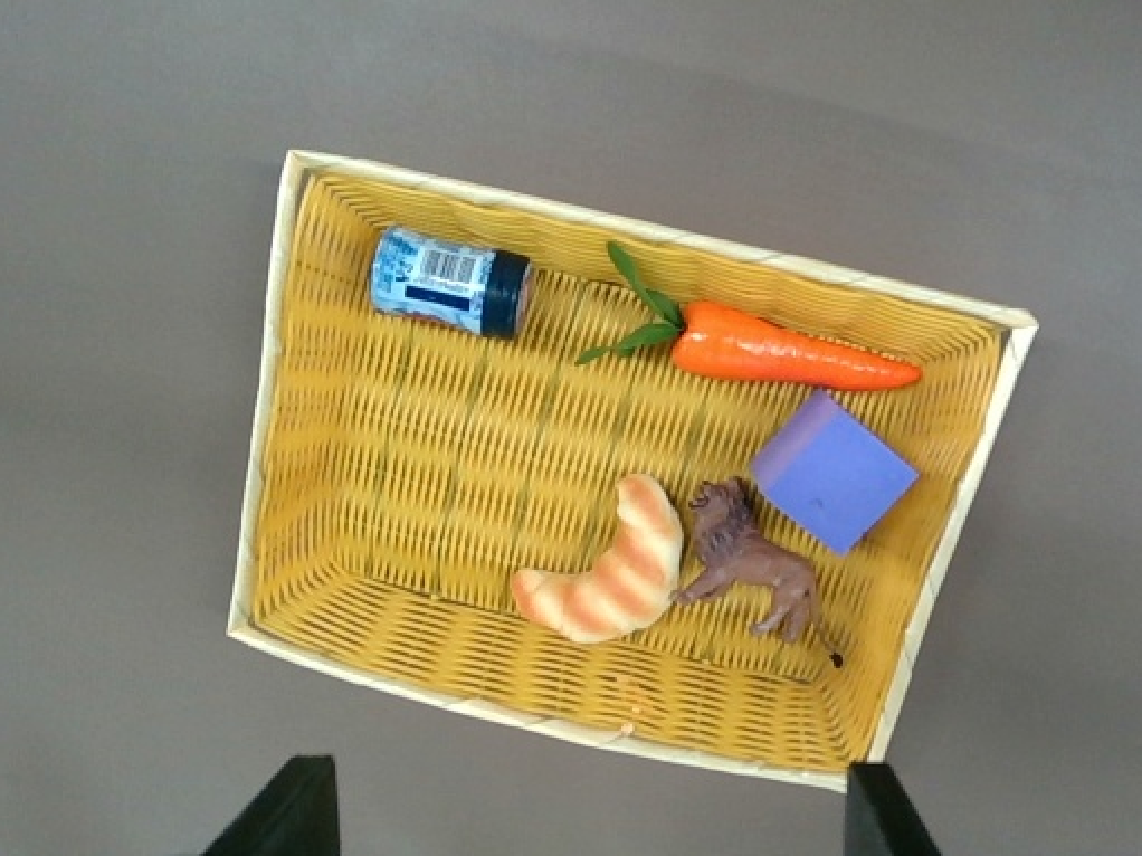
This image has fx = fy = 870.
[request] I'm curious how wide the yellow basket is. Answer in a sentence.
[reply] The span of the yellow basket from edge to edge is 378 mm.
